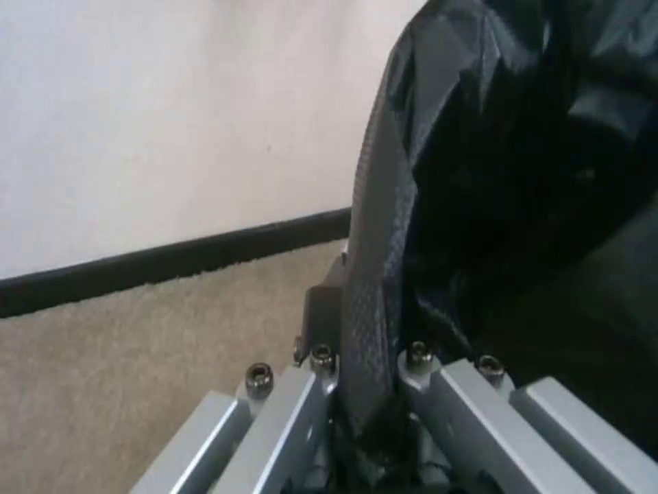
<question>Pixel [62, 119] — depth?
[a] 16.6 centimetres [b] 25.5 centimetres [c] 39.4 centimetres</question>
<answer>c</answer>
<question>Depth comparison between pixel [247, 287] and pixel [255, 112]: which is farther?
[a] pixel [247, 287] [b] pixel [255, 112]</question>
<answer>a</answer>
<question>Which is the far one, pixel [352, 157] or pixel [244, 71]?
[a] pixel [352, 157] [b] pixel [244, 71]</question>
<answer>a</answer>
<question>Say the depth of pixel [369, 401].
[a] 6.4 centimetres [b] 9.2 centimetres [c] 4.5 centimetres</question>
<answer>b</answer>
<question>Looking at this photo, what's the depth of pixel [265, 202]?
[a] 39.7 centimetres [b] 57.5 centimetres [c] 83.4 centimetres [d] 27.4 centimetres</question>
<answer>b</answer>
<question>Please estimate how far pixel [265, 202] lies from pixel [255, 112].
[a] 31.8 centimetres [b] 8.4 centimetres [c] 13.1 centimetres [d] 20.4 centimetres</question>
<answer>c</answer>
